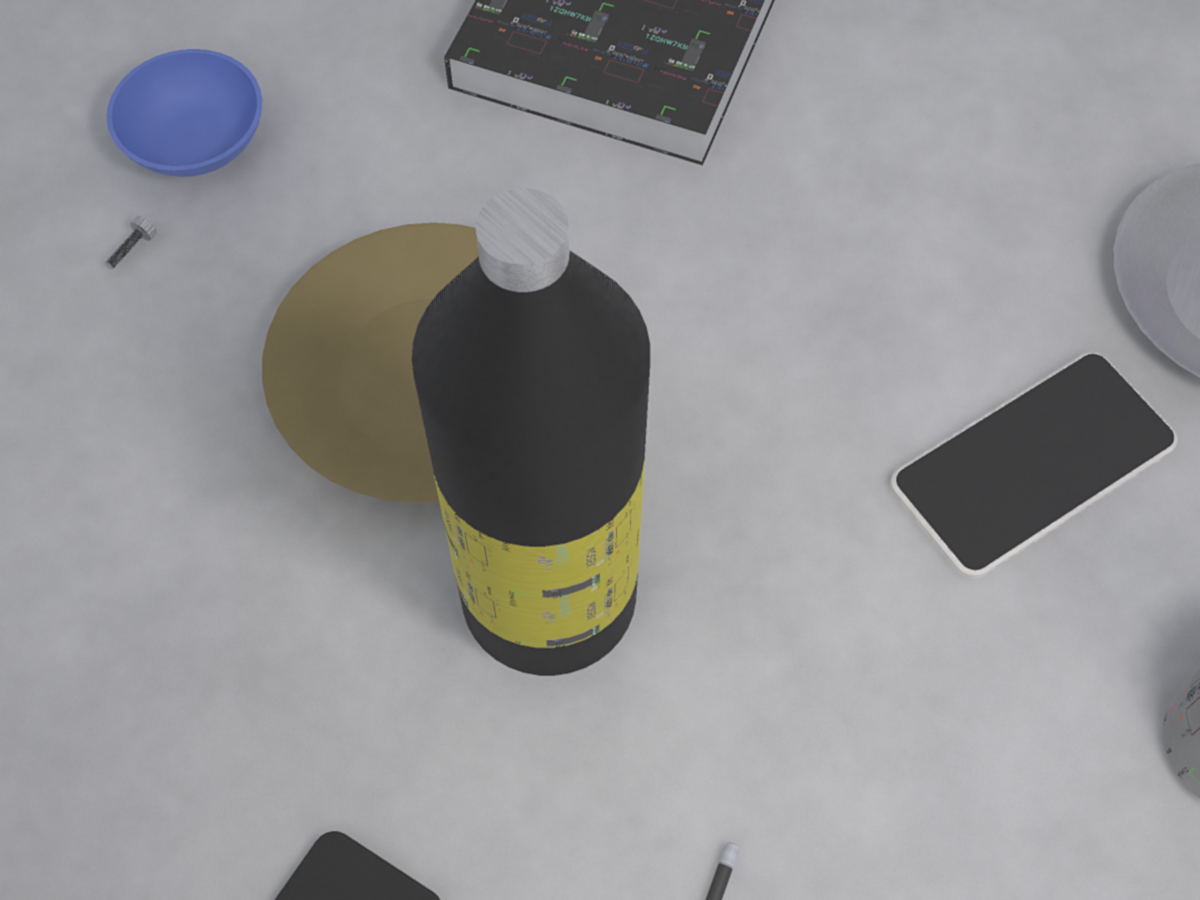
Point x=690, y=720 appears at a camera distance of 74.2 cm.
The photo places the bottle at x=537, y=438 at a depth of 54.2 cm.
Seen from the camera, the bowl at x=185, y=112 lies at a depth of 90.9 cm.
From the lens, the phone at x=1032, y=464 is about 79.7 cm away.
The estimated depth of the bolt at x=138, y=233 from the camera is 86.2 cm.
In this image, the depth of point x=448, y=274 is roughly 84.9 cm.
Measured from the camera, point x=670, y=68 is 89.3 cm away.
